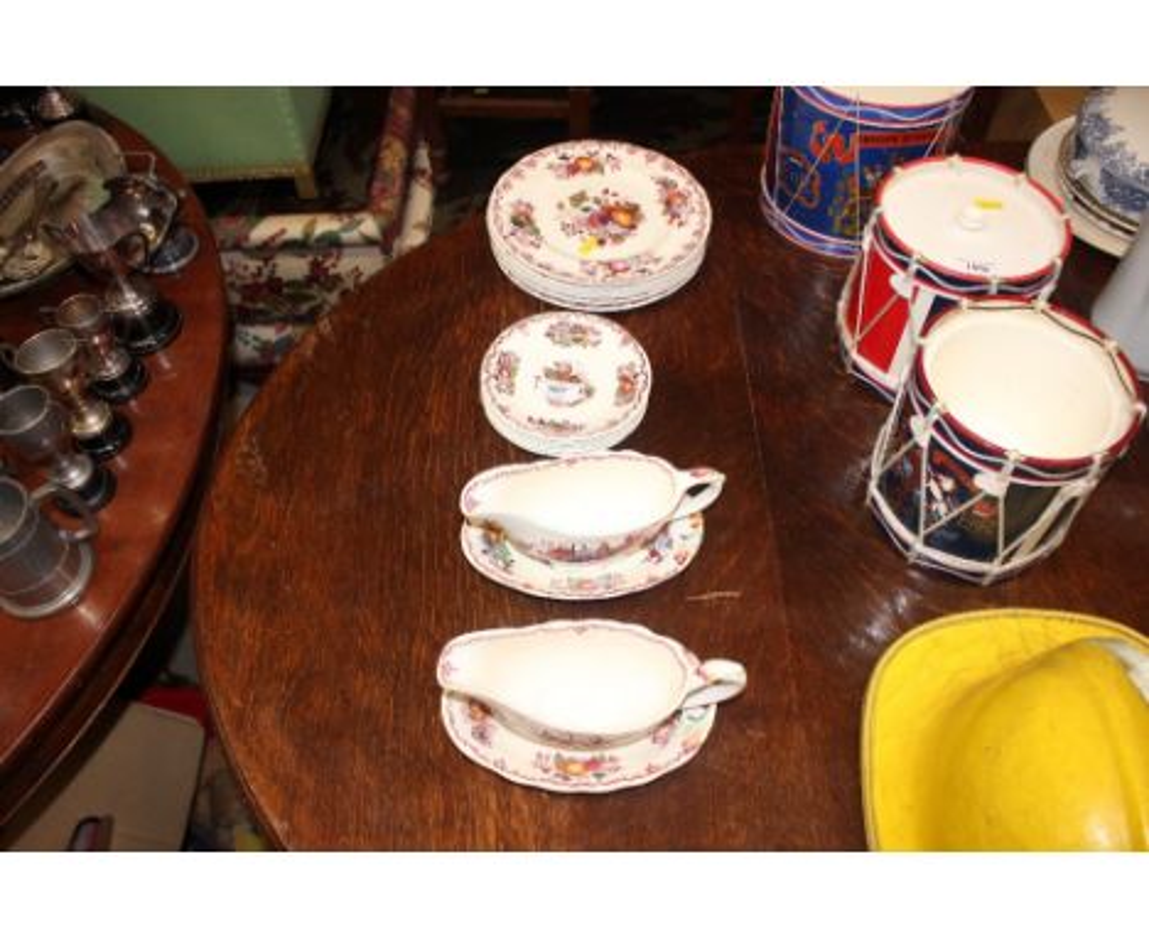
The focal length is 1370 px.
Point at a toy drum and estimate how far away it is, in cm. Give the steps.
Location: (1000, 435)
Opposite edges: (912, 561), (1083, 320)
Apparent size = sqrt((1083 - 912)**2 + (561 - 320)**2) = 296 px
True size ~ 19.7 cm
Distance from the camera = focal length * true size / apparent size = 1370 * 19.7 / 296 = 91.2 cm
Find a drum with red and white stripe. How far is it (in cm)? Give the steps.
Location: (943, 256)
Opposite edges: (840, 340), (1034, 182)
Apparent size = sqrt((1034 - 840)**2 + (340 - 182)**2) = 250 px
True size ~ 17.8 cm
Distance from the camera = focal length * true size / apparent size = 1370 * 17.8 / 250 = 97.5 cm
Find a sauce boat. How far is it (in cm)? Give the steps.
Location: (583, 678)
Opposite edges: (438, 671), (742, 686)
Apparent size = sqrt((742 - 438)**2 + (686 - 671)**2) = 304 px
True size ~ 19.4 cm
Distance from the camera = focal length * true size / apparent size = 1370 * 19.4 / 304 = 87.4 cm
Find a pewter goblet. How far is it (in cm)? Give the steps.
Location: (119, 276)
Opposite edges: (82, 214), (163, 347)
Apparent size = sqrt((163 - 82)**2 + (347 - 214)**2) = 156 px
True size ~ 12.8 cm
Distance from the camera = focal length * true size / apparent size = 1370 * 12.8 / 156 = 112.4 cm
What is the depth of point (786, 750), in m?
0.875
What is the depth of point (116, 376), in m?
1.097
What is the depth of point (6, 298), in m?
1.147
